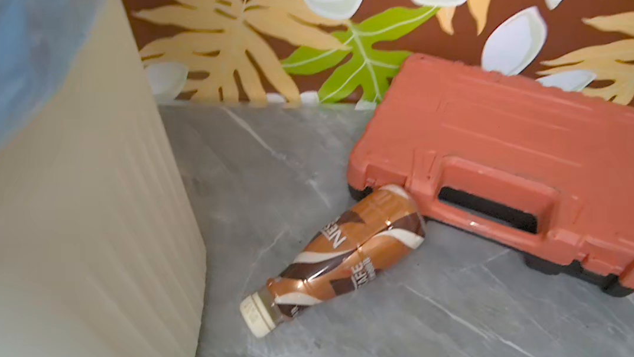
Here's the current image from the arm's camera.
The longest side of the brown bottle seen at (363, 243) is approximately 0.16 metres.
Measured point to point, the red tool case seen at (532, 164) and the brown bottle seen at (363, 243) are 0.17 metres apart.
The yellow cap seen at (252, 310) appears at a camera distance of 0.31 metres.
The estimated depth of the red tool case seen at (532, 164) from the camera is 0.36 metres.
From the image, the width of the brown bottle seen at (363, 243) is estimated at 0.05 metres.
